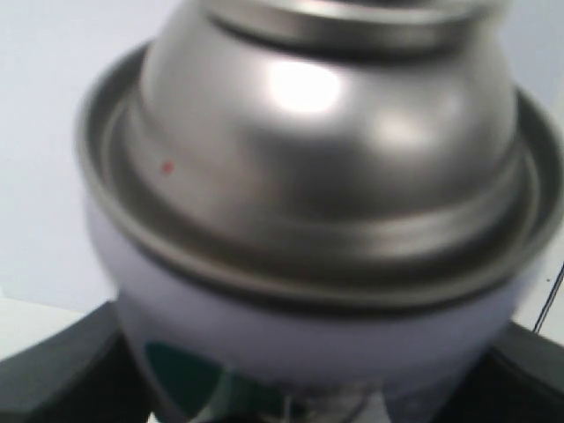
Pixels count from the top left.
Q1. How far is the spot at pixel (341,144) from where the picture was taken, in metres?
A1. About 0.179 m

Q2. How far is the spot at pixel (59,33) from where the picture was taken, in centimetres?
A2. About 16.2 cm

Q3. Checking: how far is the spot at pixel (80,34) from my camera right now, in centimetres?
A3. About 16.2 cm

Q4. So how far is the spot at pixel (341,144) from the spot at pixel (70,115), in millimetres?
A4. About 109 mm

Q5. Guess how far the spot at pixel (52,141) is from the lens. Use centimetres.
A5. About 17.9 cm

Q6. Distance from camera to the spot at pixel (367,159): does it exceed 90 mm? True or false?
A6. True

